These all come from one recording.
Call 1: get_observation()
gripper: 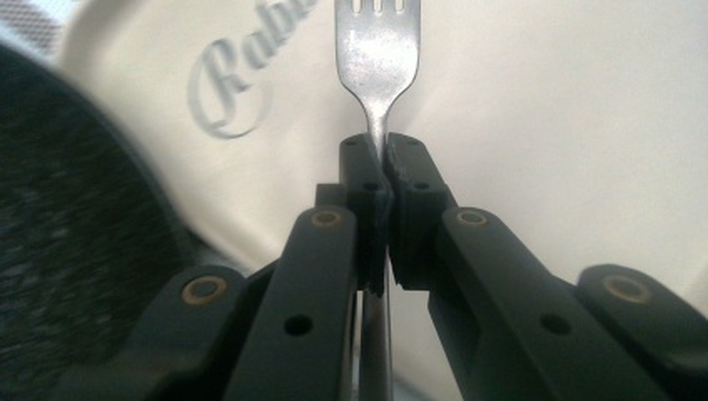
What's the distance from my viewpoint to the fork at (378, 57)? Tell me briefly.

It's about 115 millimetres away.

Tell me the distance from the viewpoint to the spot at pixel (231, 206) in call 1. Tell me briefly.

Close to 138 millimetres.

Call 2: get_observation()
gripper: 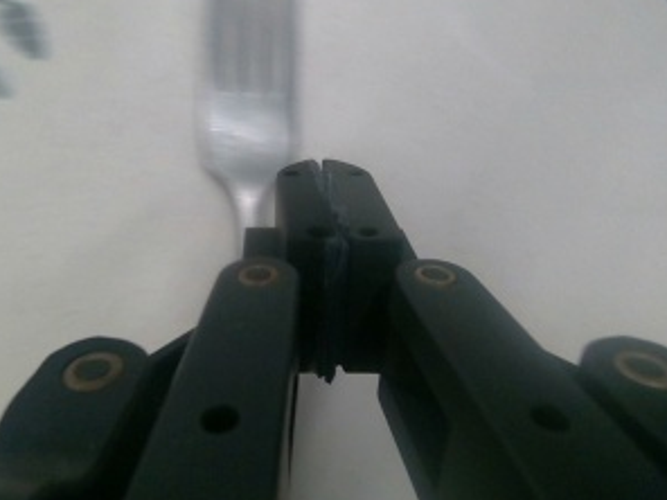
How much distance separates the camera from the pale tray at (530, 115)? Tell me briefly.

140 millimetres, roughly.

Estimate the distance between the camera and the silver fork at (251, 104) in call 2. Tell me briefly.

Approximately 120 millimetres.

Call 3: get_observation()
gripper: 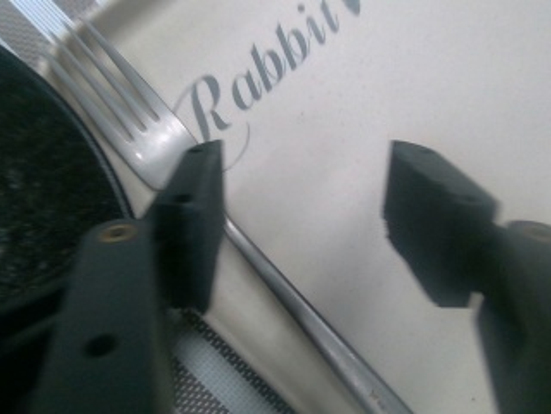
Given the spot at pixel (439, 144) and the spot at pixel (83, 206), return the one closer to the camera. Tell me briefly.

The spot at pixel (83, 206) is nearer the lens.

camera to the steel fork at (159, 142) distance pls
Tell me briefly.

About 134 millimetres from the camera.

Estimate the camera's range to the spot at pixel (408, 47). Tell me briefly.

The camera is 149 millimetres from the spot at pixel (408, 47).

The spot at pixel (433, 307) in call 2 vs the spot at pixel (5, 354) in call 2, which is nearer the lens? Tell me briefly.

The spot at pixel (433, 307) in call 2 is closer.

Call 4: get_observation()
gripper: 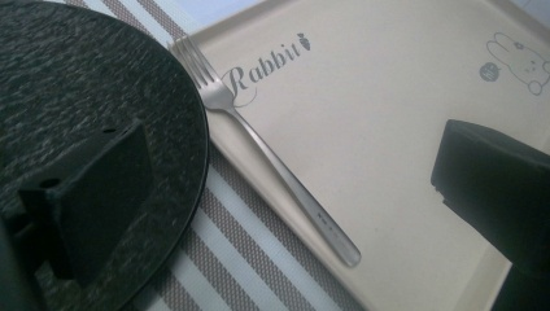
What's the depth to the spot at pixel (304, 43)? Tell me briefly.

It's about 242 millimetres away.

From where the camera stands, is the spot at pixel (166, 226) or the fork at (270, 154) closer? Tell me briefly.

The spot at pixel (166, 226) is in front.

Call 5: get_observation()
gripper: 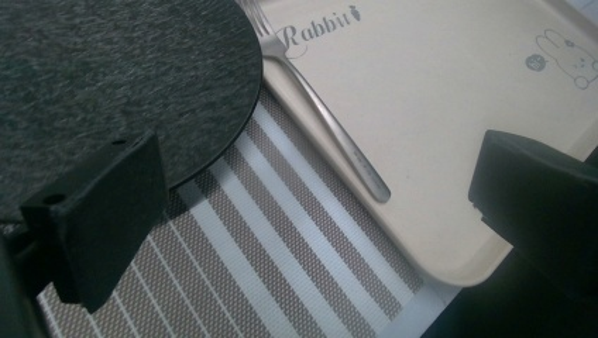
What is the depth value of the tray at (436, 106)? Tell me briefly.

The depth is 247 millimetres.

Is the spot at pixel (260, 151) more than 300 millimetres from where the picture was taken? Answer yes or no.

No

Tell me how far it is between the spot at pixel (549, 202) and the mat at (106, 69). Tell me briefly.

roughly 227 millimetres

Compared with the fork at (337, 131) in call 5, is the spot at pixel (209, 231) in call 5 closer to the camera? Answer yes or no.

Yes

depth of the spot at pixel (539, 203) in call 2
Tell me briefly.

About 140 millimetres from the camera.

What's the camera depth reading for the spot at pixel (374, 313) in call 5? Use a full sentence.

The camera is 170 millimetres from the spot at pixel (374, 313) in call 5.

